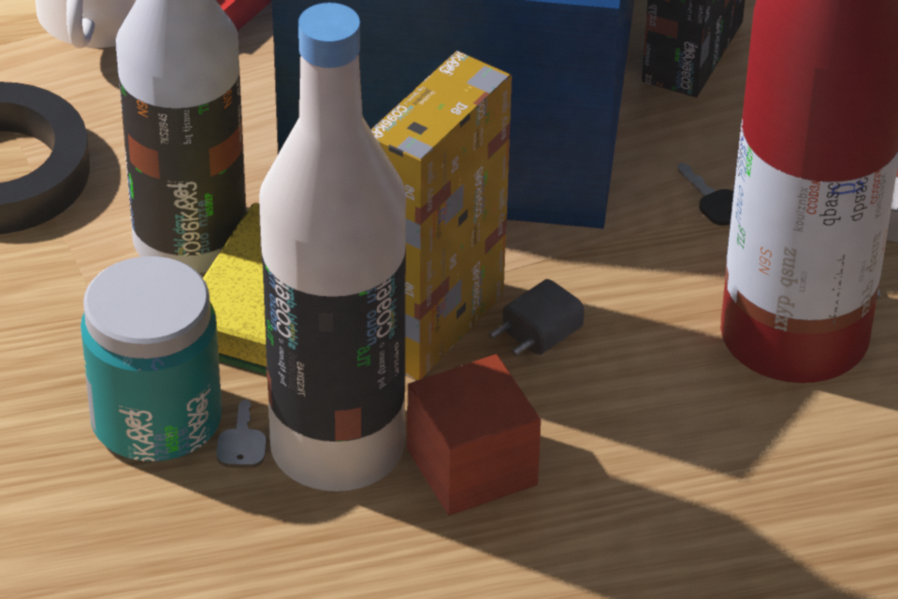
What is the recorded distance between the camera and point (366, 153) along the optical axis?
58.82 inches

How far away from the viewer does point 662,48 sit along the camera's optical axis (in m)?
1.861

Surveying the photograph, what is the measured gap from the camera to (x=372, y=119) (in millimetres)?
1750

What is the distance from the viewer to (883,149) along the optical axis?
1586 millimetres

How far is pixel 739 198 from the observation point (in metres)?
1.641

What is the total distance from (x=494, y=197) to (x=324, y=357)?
0.568 feet

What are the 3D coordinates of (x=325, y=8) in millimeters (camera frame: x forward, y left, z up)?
(1456, 61, 144)

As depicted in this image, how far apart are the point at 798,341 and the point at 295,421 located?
0.294m

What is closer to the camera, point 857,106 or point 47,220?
point 857,106

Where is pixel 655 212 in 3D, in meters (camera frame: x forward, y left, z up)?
(1.799, -0.126, 0.053)

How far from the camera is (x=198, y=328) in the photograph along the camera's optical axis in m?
1.592

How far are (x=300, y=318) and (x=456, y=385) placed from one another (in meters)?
0.115

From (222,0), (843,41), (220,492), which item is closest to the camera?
(843,41)

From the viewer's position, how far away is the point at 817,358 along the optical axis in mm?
1683

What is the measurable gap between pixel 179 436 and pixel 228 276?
12.5cm

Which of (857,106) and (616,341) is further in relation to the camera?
(616,341)

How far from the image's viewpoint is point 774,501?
1630mm

